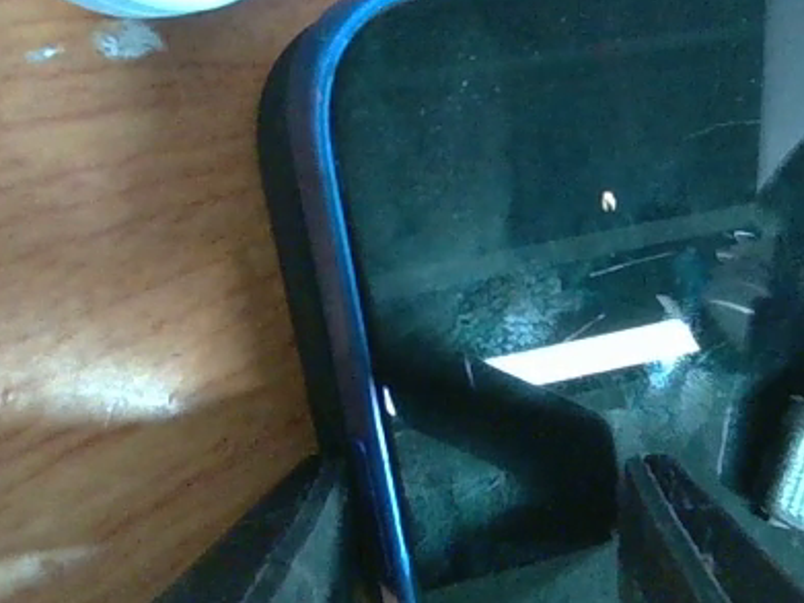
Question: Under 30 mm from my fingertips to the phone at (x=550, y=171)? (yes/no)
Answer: no

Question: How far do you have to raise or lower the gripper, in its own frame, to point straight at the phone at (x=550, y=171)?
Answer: up: 39 mm

